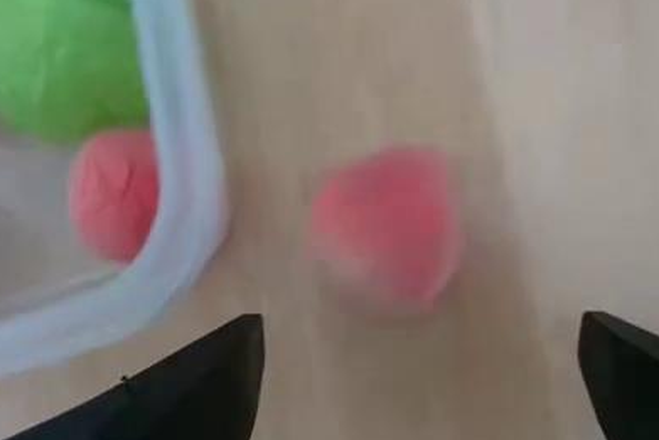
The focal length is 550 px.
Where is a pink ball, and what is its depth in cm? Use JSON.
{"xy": [113, 172], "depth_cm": 11.5}
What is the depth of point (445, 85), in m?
0.13
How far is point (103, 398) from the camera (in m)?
0.07
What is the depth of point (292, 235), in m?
0.14
